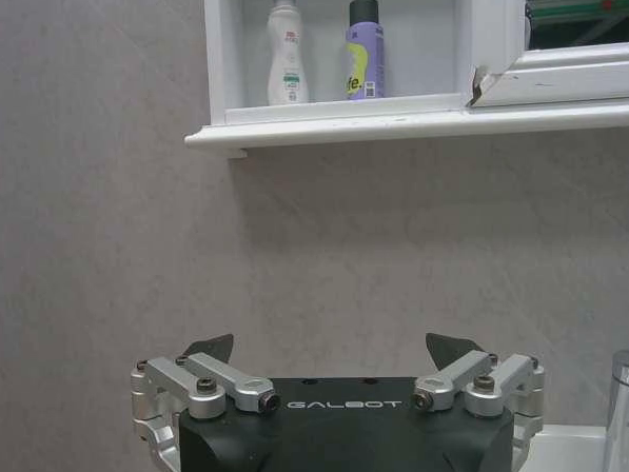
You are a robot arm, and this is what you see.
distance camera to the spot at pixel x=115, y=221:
59 centimeters
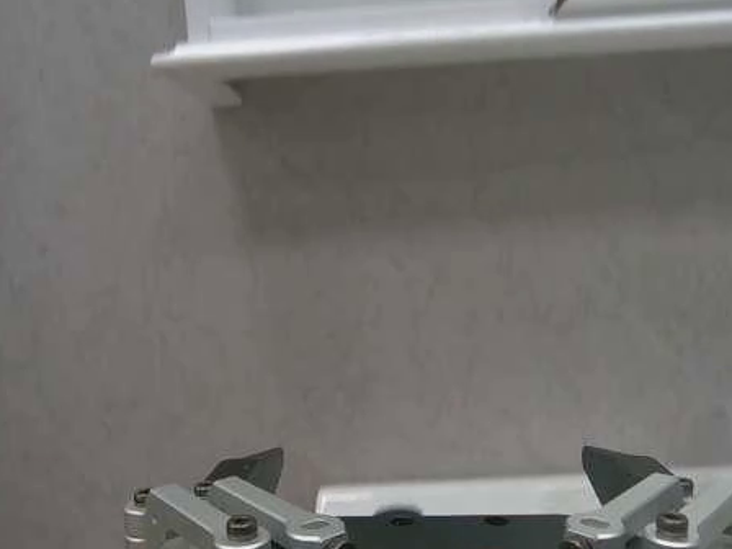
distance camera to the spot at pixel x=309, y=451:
61 centimeters
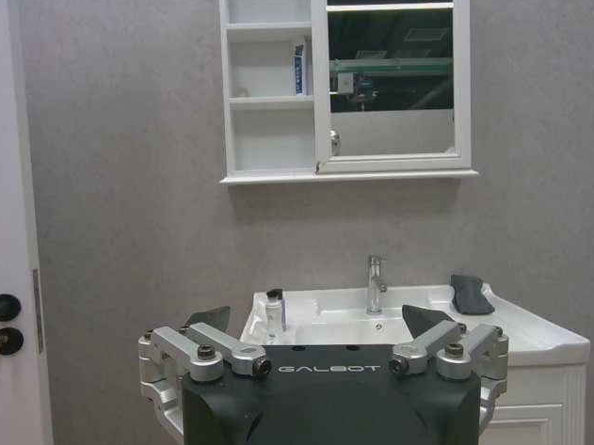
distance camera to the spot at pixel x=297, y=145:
122 centimeters
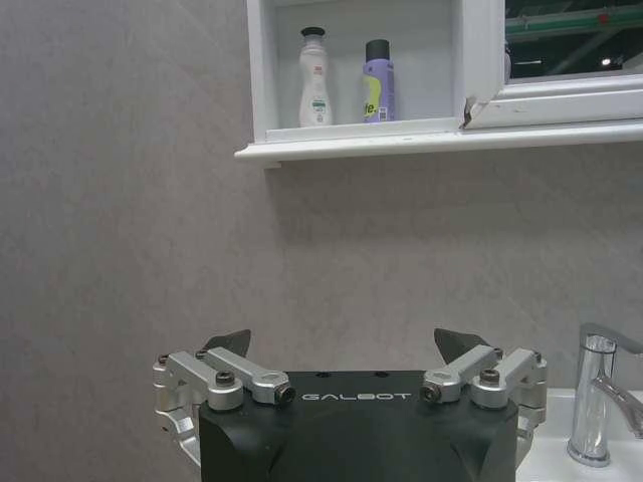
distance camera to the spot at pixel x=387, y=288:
63 centimeters
